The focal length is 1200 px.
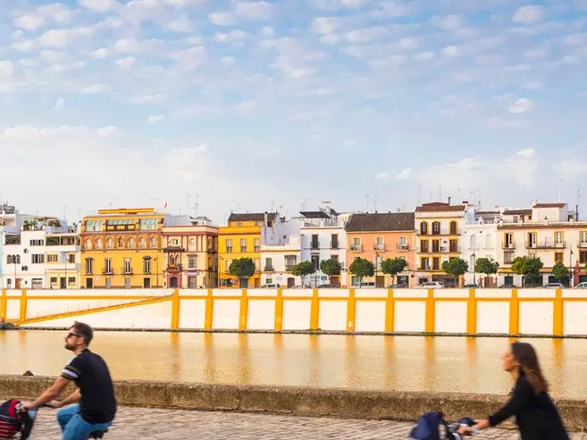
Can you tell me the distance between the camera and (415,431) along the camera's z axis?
7053 mm

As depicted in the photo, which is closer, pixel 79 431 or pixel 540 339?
pixel 79 431

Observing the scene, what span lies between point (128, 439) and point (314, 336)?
65.5m

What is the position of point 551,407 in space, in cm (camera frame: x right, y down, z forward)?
(148, 108, 693)

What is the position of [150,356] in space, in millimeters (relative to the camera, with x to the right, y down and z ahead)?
(-7199, 6894, 59684)

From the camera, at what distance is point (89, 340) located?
794 centimetres

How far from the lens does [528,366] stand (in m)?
6.88

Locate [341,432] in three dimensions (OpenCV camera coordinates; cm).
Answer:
(59, 263, 1472)

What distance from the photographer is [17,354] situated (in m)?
60.4

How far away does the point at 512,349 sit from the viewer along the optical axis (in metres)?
7.18

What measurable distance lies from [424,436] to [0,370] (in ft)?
141

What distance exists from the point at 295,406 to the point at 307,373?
3149cm

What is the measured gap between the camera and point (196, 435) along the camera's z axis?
557 inches

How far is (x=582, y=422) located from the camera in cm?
1536

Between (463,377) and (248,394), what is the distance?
102 feet

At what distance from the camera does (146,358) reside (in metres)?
58.2

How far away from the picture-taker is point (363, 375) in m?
47.5

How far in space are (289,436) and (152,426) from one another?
6.73 ft

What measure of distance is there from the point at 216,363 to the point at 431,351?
1480 cm
